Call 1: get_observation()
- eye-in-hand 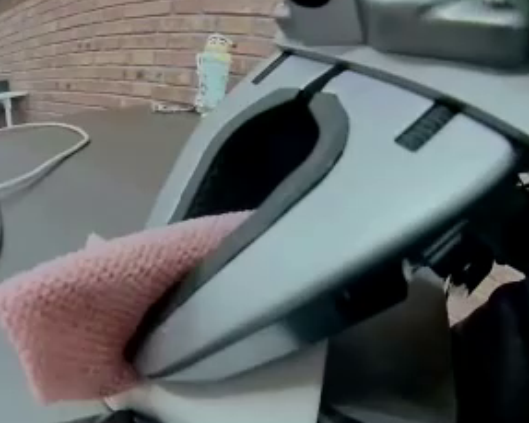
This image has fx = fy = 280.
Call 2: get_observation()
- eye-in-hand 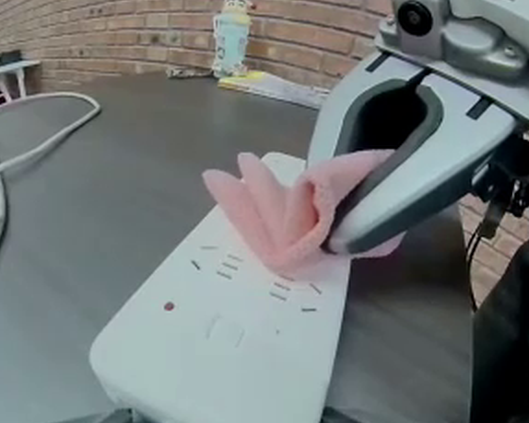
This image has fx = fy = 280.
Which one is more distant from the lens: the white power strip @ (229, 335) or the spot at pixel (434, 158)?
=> The spot at pixel (434, 158)
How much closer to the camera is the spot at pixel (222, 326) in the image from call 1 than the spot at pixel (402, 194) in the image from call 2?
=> 50 mm
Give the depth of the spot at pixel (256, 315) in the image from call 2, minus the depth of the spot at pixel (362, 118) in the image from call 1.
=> 27 mm
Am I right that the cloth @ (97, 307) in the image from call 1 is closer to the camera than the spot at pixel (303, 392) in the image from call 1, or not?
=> Yep
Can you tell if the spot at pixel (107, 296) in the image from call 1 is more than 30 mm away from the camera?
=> Yep
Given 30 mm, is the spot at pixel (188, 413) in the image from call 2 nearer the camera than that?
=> Nope
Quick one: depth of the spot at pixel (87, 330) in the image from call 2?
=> 109 mm
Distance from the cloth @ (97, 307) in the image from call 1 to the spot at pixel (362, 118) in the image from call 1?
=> 90 mm
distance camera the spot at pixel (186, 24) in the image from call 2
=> 870 mm
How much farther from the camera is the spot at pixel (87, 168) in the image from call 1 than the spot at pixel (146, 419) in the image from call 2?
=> 229 mm
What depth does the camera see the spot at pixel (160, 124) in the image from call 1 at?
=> 600 mm
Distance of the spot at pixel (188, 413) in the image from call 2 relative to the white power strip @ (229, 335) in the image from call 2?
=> 32 mm
